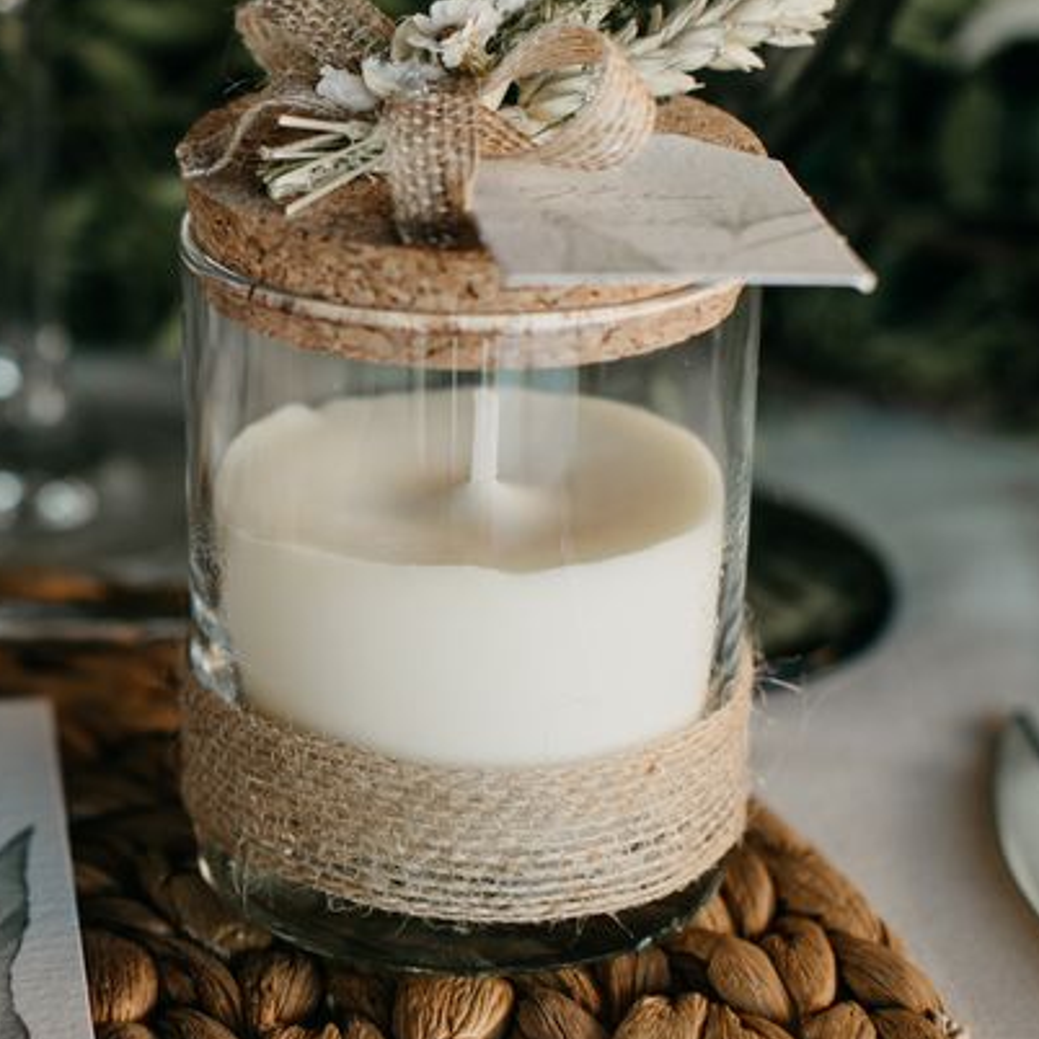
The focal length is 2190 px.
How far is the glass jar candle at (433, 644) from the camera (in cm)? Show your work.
Endpoints: (465, 316), (465, 968)
True size ≈ 11.1 cm
Apparent size = 968 − 316 = 652 px
Distance from the camera = focal length × true size ÷ apparent size = 2190 × 11.1 ÷ 652 = 37.3 cm
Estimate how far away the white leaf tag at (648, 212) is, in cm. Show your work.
Endpoints: (469, 212), (825, 217)
True size ≈ 5.4 cm
Apparent size = √((825 − 469)² + (217 − 212)²) = 356 px
Distance from the camera = focal length × true size ÷ apparent size = 2190 × 5.4 ÷ 356 = 33.2 cm
